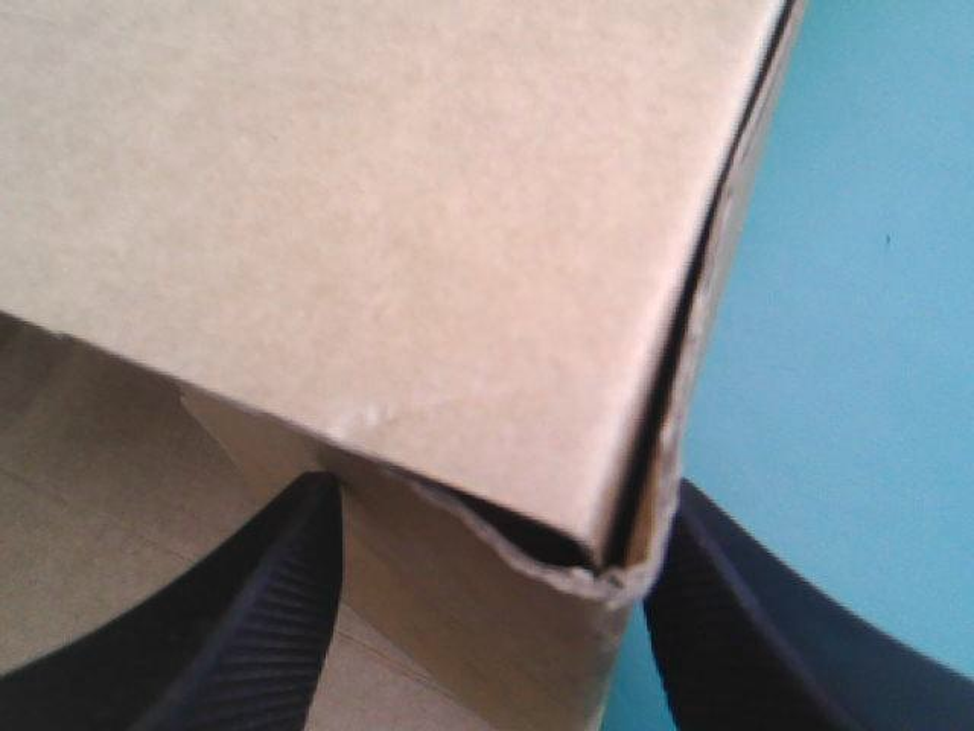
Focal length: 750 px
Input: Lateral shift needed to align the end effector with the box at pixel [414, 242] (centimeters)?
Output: left by 1.1 centimeters
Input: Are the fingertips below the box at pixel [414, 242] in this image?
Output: yes
